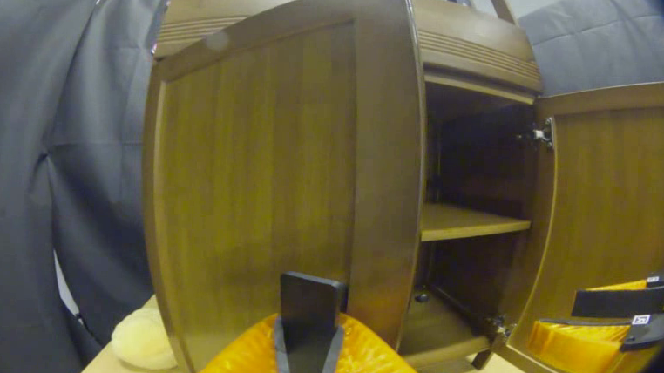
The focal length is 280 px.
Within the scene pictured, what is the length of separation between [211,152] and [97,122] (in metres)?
0.752

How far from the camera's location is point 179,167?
0.682 ft

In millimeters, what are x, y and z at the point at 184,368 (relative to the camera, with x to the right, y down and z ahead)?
(-168, 250, 231)

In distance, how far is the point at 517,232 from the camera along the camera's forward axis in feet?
1.157

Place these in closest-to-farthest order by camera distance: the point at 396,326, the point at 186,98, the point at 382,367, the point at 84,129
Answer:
the point at 382,367
the point at 396,326
the point at 186,98
the point at 84,129

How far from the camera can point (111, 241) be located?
25.11 inches

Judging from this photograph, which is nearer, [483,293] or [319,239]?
[319,239]

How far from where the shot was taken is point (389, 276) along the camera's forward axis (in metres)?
0.141

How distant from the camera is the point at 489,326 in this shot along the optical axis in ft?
1.224

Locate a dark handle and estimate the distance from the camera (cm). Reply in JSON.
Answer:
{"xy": [313, 294], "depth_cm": 11.6}

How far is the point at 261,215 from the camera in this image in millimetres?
181

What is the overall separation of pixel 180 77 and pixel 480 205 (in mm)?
502

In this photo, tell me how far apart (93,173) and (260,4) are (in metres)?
0.759

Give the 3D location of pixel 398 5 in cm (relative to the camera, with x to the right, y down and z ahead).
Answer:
(4.1, -11.5, 12.3)

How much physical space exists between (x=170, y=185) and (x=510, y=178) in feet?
1.492

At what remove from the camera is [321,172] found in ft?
0.534

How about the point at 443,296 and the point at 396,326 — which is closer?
the point at 396,326

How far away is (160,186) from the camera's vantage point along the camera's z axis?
0.708 ft
